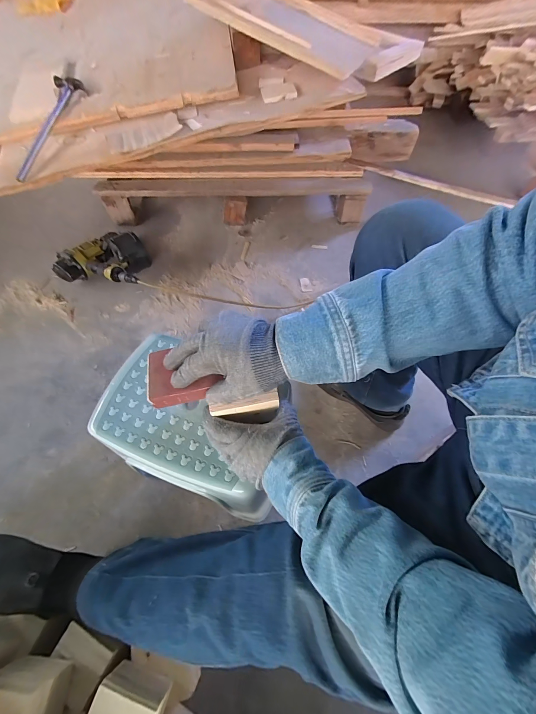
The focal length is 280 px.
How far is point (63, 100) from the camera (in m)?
0.746
